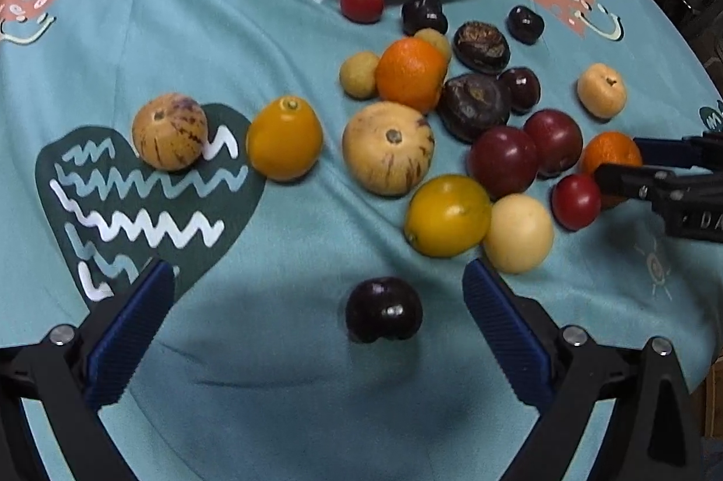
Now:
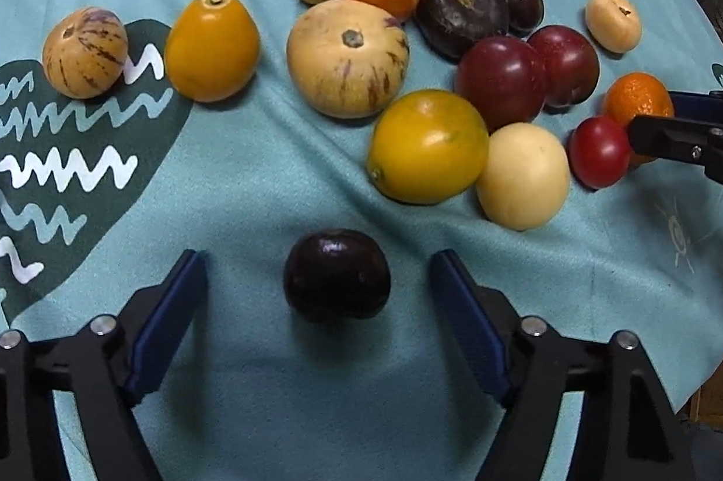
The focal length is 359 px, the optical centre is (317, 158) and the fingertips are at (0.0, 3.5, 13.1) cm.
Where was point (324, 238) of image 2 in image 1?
[375, 283]
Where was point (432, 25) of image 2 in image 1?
[450, 115]
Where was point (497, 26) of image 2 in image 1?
[501, 114]
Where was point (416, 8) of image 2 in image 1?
[438, 102]
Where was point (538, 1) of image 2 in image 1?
[535, 85]
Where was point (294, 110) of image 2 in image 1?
[348, 188]
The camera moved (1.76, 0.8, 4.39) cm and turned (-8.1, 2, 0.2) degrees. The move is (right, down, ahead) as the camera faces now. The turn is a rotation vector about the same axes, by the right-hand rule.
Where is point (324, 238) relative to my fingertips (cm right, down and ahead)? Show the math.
In image 1: (375, 283)
Lens distortion: too large to triangulate
Depth by eye ≈ 10.6 cm
Right of the camera = (x − centre x) × depth ÷ focal length = (324 − 317) × 10.6 ÷ 359 = 0.2 cm
Down from the camera = (y − centre y) × depth ÷ focal length = (238 − 158) × 10.6 ÷ 359 = 2.4 cm
Offset = (right, down, depth) − fingertips = (0.2, 2.4, 10.6) − (0.0, 3.5, 13.1) = (0.2, -1.1, -2.5) cm
Between the fingers? maybe
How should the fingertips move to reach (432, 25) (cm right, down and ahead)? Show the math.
In image 1: (450, 115)
Lens distortion: too large to triangulate
Depth by eye ≈ 14.4 cm
Right of the camera ≈ 5.0 cm
Down from the camera ≈ -5.8 cm
Offset = (right, down, depth) − fingertips = (5.0, -5.8, 14.4) − (0.0, 3.5, 13.1) = (5.0, -9.3, 1.3) cm
Between the fingers? no
